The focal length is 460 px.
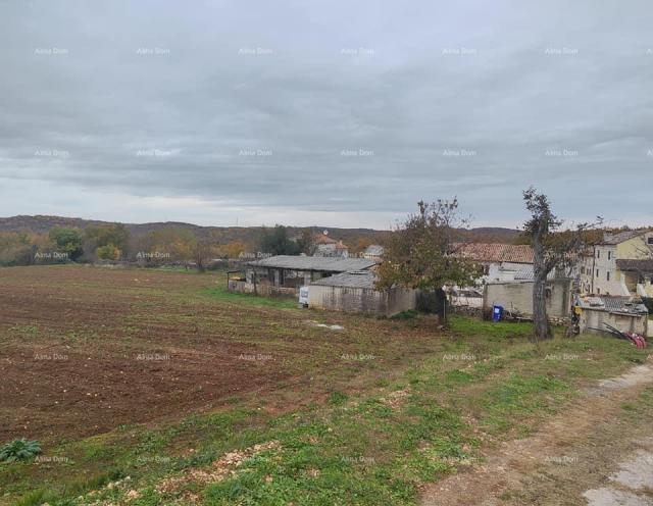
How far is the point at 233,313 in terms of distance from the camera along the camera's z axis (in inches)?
1021

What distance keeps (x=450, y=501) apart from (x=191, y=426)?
5469 millimetres

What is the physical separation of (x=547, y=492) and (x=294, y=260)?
1295 inches

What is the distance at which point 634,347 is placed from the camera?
15.8 m

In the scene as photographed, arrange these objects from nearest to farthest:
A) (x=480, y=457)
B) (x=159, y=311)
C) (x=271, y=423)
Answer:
(x=480, y=457) < (x=271, y=423) < (x=159, y=311)

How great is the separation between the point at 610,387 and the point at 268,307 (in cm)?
2096

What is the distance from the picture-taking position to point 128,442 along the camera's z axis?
8352 mm

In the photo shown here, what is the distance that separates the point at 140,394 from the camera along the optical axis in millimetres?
11453

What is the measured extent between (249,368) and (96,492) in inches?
326

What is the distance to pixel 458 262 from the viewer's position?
21078mm

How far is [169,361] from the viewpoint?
48.4 ft

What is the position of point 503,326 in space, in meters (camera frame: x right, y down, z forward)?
(8.99, 3.76, 23.12)

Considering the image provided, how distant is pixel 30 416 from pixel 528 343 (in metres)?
16.2

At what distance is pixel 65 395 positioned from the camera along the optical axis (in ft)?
36.9

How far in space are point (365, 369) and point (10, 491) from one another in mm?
9483

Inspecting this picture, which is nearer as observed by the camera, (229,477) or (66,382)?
(229,477)

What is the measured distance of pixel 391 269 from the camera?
2256 centimetres

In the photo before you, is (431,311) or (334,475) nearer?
(334,475)

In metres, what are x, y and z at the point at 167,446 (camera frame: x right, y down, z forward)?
(-2.82, 3.44, 8.09)

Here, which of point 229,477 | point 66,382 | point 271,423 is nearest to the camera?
point 229,477

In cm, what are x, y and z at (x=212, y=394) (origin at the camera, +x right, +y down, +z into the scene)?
(-288, 358, 1152)

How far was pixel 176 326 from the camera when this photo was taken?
21188 mm

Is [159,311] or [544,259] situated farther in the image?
[159,311]
